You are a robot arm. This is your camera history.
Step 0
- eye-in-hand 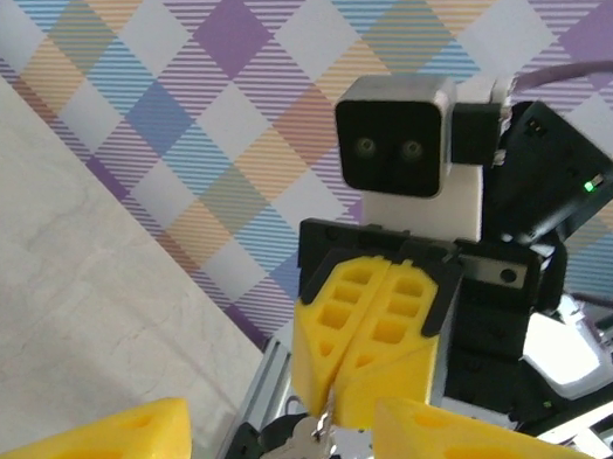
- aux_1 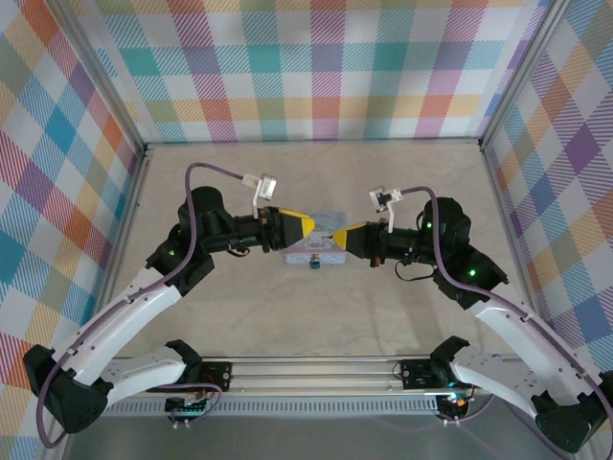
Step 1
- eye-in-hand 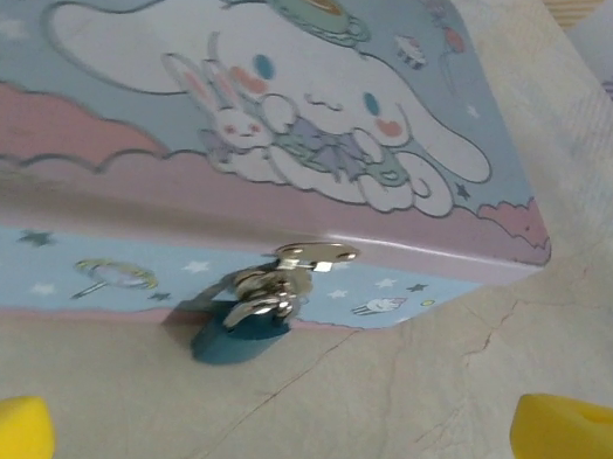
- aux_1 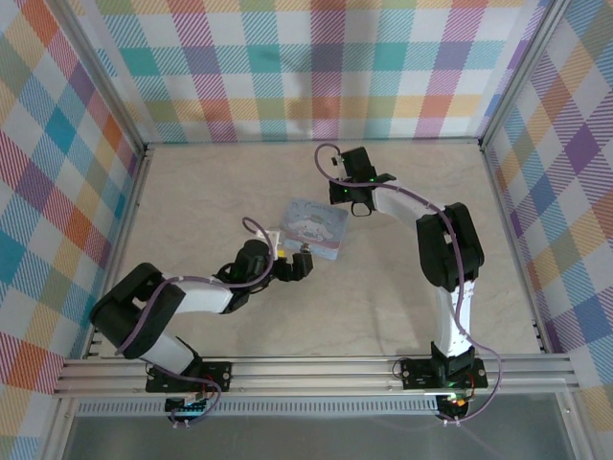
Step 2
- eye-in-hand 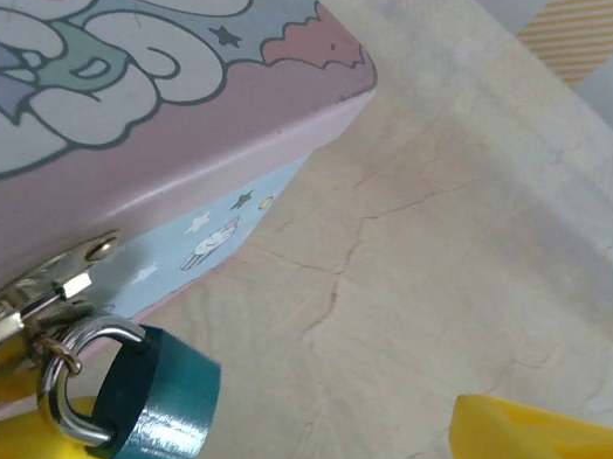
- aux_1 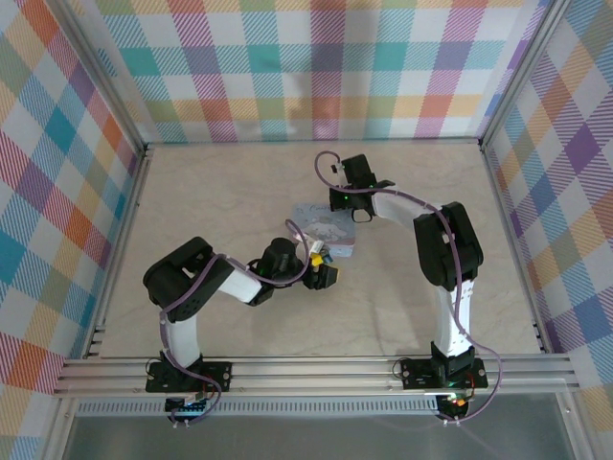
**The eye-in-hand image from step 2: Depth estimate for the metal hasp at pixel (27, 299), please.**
About 5.7 cm.

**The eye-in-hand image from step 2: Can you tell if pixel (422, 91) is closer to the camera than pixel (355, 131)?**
No.

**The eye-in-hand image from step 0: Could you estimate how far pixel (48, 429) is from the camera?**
About 40.4 cm.

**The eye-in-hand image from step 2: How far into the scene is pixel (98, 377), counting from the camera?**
About 10.9 cm.

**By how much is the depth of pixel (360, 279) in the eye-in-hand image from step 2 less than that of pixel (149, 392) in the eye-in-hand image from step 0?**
34.6 cm.

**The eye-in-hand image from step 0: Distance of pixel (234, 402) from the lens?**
About 62.3 cm.

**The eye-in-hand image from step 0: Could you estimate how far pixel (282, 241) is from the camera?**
About 75.8 cm.

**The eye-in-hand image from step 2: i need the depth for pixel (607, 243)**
About 31.6 cm.

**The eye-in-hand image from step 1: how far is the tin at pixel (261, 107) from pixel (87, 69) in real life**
About 3.8 cm.

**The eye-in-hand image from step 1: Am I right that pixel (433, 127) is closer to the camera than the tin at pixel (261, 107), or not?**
No.

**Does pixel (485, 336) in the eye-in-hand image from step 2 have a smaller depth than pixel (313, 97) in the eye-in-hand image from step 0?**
Yes.

